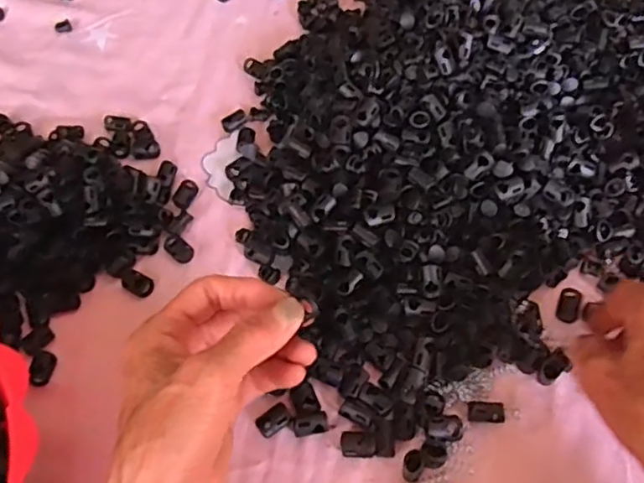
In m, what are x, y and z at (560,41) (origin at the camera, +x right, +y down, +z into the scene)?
(0.183, -0.153, 0.484)

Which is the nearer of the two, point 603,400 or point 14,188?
point 603,400

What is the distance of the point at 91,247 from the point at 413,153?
22.4 centimetres

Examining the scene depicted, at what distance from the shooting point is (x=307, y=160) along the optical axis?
0.435m

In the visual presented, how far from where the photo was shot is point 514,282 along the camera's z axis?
1.285ft

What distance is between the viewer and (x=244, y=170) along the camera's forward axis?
46.2 centimetres

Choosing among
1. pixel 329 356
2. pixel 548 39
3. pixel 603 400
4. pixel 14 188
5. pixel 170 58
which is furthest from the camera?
pixel 170 58

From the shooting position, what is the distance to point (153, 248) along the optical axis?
1.420 feet

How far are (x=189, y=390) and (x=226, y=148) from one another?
0.837ft

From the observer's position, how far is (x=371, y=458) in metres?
0.348

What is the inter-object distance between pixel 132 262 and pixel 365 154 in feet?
0.572

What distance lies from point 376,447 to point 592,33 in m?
0.357

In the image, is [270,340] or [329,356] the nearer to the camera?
[270,340]

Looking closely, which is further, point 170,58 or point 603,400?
point 170,58

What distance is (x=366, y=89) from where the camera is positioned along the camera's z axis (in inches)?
17.20

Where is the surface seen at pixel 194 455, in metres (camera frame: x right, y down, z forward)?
(-0.054, 0.090, 0.265)

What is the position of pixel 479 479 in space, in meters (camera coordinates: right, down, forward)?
(0.084, 0.127, 0.337)

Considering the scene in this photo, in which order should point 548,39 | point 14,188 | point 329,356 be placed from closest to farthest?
point 329,356 < point 14,188 < point 548,39

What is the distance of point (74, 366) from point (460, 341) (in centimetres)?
23.7

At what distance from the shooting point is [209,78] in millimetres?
524

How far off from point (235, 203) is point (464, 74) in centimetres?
18.3

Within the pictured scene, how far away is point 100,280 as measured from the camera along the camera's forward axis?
423 millimetres

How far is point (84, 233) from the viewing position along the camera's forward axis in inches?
16.68
